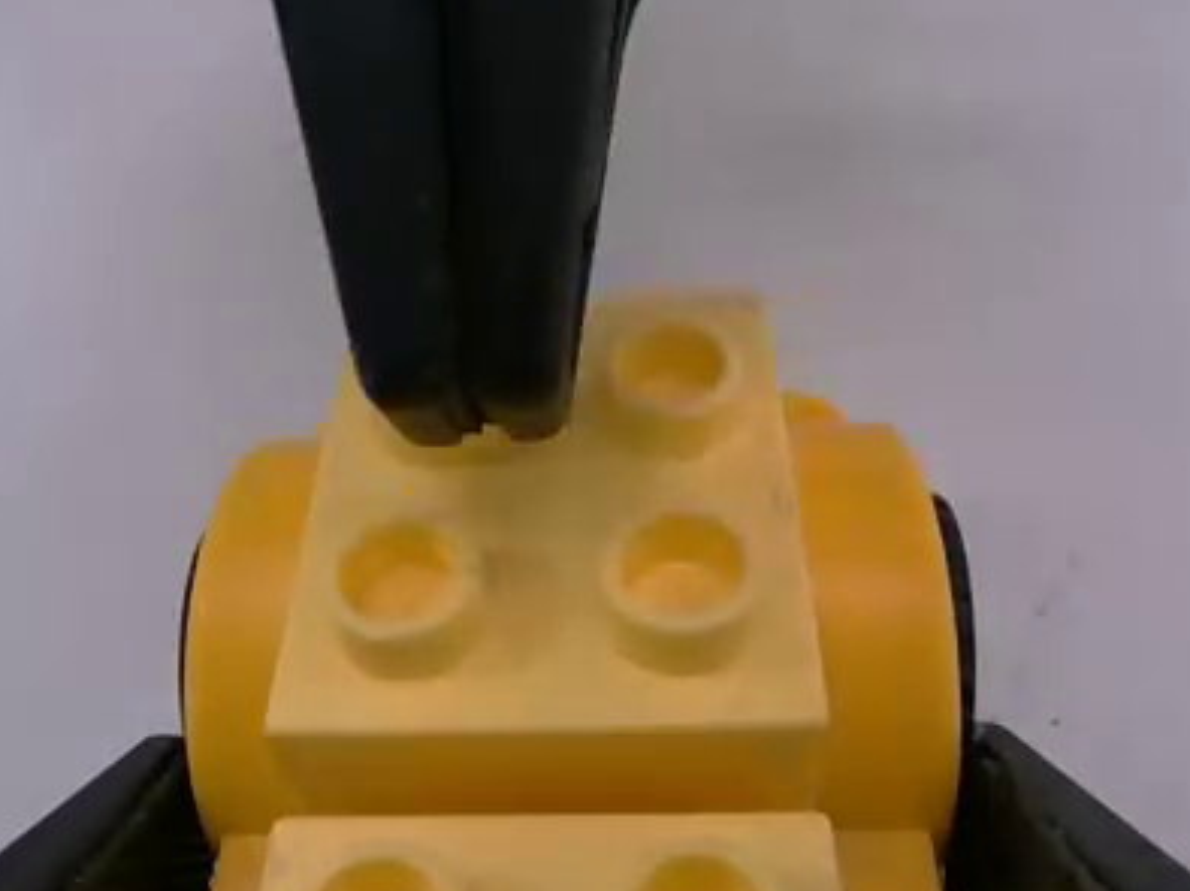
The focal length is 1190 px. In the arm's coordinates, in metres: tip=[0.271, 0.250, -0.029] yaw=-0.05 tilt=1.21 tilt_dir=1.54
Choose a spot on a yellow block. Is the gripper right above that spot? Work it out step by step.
Yellow block: at (563, 623)
Where the gripper would land: (571, 798)
Error right in the picture ≈ 0.002 m
Error up in the picture ≈ -0.001 m
Picture right, in the arm's axes = (cos(yaw), sin(yaw)) = (cos(-0.05), sin(-0.05)) = (0.999, -0.050)
Picture up, in the arm's axes = (-sin(yaw), cos(yaw)) = (0.050, 0.999)
Move = error right * picture right + error up * picture up = 0.002 * (0.999, -0.050) + (-0.001) * (0.050, 0.999) = (0.002, -0.001) m
New position = tip + move = (0.271, 0.250) + (0.002, -0.001) = (0.273, 0.249) m
Length of the move = sqrt(0.002^2 + (-0.001)^2) = 0.002 m
Lined up (within 0.02 m)? 0.002 < 0.02, so yes
